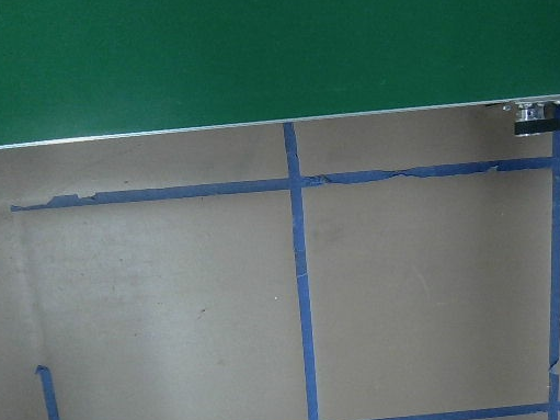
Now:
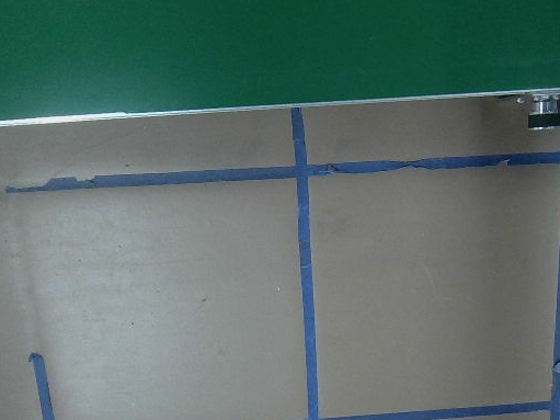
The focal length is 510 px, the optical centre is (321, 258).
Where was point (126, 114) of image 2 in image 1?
[124, 133]
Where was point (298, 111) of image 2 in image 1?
[290, 125]
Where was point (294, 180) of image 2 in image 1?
[288, 192]
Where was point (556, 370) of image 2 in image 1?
[552, 371]
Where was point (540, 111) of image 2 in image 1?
[525, 118]
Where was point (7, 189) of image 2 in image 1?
[11, 207]
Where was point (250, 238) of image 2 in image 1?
[247, 249]
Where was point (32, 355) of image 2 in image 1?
[38, 368]
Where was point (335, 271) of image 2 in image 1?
[331, 279]
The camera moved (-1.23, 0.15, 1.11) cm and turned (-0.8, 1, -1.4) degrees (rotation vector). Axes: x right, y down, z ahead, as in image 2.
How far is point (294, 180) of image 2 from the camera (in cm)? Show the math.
Same point in image 1: (288, 192)
Lens distortion: small
With the camera's turn undone = (288, 192) rotated by (0.8, -1, 1.4) degrees = (281, 184)
Shift in x = 281 - 294 = -13 px
Pixels from centre = 281 - 321 = -40 px
Depth = (focal length * move right - pixels from centre * move ahead) / shift = (510 * (-1.23) - (-40) * 1.11) / (-13) = (-627.3 - (-44.4)) / (-13) = -582.9 / (-13) = 44.8 cm
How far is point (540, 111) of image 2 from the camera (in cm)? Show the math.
Same point in image 1: (525, 118)
Lens distortion: small
With the camera's turn undone = (525, 118) rotated by (0.8, -1, 1.4) degrees = (519, 116)
Shift in x = 519 - 540 = -21 px
Pixels from centre = 519 - 321 = 198 px
Depth = (focal length * move right - pixels from centre * move ahead) / shift = (510 * (-1.23) - 198 * 1.11) / (-21) = (-627.3 - 219.78) / (-21) = -847.08 / (-21) = 40.3 cm
